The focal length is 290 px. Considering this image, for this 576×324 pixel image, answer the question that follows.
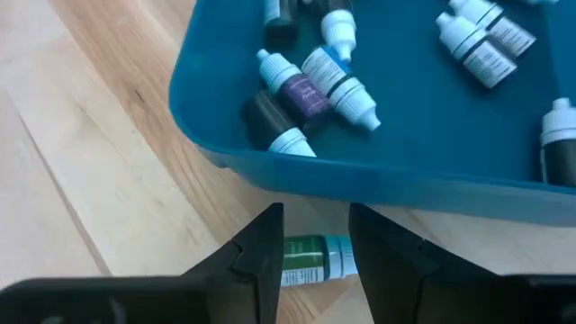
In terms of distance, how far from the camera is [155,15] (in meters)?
0.17

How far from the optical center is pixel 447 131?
149 millimetres

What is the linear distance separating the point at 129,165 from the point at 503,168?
0.18 meters

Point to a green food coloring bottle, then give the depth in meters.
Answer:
(314, 255), 0.115 meters

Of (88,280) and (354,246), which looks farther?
(354,246)

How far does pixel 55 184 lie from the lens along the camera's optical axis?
0.459ft

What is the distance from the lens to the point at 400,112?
0.501 feet

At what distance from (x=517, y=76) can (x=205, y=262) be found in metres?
0.19

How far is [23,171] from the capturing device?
5.59 inches

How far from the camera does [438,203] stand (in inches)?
4.35

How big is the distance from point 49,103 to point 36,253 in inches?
3.05

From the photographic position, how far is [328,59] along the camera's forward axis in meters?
0.14

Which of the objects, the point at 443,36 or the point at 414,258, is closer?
the point at 414,258

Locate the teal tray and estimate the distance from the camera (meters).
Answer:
(431,135), 0.148 meters

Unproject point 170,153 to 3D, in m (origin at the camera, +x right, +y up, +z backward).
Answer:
(-0.059, 0.005, -0.146)

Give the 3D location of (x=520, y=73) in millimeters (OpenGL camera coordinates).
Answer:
(129, 50, -161)

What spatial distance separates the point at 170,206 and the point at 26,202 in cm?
6.9

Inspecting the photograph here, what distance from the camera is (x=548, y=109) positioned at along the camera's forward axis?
15.4cm

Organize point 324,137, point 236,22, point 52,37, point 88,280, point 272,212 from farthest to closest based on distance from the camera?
point 52,37 → point 324,137 → point 236,22 → point 272,212 → point 88,280
